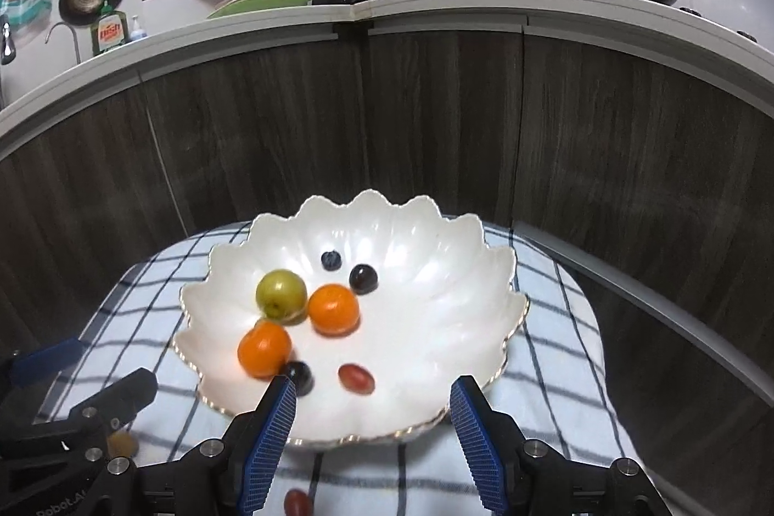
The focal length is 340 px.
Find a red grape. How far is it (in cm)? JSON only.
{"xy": [357, 378], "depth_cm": 24.3}
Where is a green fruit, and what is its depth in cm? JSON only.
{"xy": [280, 293], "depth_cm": 29.0}
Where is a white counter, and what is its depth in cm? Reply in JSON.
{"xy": [422, 6], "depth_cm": 40.8}
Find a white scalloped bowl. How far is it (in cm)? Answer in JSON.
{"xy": [438, 292], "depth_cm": 32.4}
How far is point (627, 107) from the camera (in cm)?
28.7
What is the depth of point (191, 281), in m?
0.38
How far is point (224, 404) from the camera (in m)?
0.19
